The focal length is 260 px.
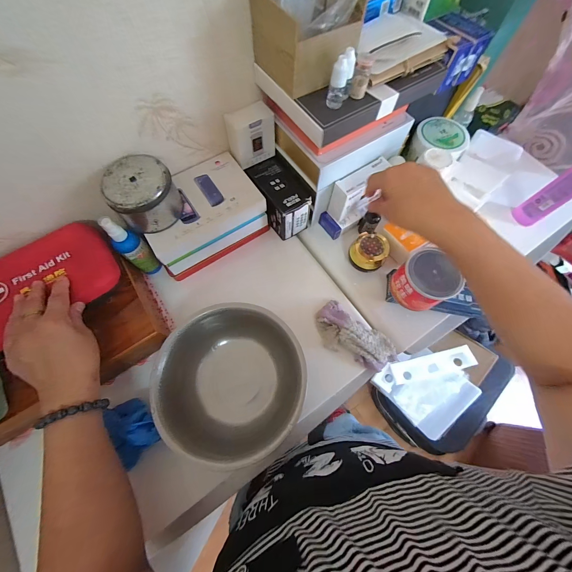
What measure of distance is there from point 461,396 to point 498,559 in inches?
40.71

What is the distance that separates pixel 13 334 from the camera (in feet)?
0.94

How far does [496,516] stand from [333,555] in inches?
5.16

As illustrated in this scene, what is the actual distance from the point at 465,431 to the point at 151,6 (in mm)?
1447

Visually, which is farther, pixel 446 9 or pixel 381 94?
pixel 446 9

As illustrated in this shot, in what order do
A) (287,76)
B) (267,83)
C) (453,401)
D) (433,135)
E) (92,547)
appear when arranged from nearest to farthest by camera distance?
(92,547) → (287,76) → (267,83) → (433,135) → (453,401)

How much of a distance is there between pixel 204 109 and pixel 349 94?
0.21 meters

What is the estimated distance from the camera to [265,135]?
0.44m

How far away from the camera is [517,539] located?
18.3 cm

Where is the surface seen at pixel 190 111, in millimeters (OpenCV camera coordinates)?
(-139, -253, 373)

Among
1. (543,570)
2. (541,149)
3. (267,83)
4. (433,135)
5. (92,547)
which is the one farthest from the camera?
(541,149)

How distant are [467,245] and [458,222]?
1.03 inches

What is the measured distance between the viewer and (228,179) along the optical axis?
16.99 inches

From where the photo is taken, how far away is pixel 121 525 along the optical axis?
0.926 ft

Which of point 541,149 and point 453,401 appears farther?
point 453,401

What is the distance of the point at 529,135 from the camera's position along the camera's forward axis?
0.60m

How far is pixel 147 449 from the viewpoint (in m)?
0.39

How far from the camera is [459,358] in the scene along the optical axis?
104.9cm

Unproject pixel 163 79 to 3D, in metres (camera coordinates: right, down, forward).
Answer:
(-0.155, -0.261, 0.324)

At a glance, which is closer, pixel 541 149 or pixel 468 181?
pixel 468 181

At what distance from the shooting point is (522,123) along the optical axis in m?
0.51

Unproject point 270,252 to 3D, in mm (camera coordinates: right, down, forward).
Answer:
(-34, -76, 574)

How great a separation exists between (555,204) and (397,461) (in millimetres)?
545
